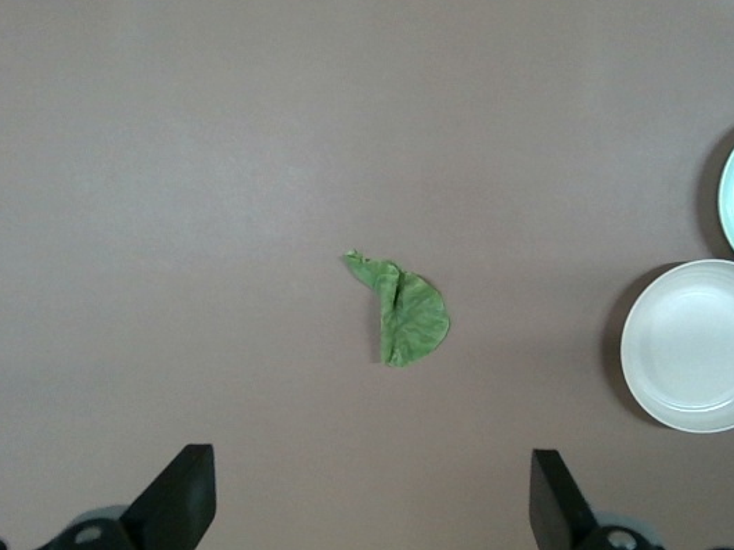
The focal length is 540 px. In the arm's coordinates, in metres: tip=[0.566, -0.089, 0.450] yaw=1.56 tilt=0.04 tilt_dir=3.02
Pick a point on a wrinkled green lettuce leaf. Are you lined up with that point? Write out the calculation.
Wrinkled green lettuce leaf: at (413, 312)
Going straight down, the gripper lands at: (397, 308)
Offset right in the picture ≈ 0.018 m
Offset up in the picture ≈ -0.004 m
Picture right, in the arm's axes = (cos(yaw), sin(yaw)) = (cos(1.56), sin(1.56)) = (0.011, 1.000)
Picture up, in the arm's axes = (-sin(yaw), cos(yaw)) = (-1.000, 0.011)
Move = offset right * picture right + offset up * picture up = 0.018 * (0.011, 1.000) + (-0.004) * (-1.000, 0.011) = (0.004, 0.018) m
Target = tip + move = (0.566, -0.089) + (0.004, 0.018) = (0.570, -0.071) m
Length of the move = sqrt(0.004^2 + 0.018^2) = 0.018 m
Lined up (within 0.02 m)? 0.018 < 0.02, so yes
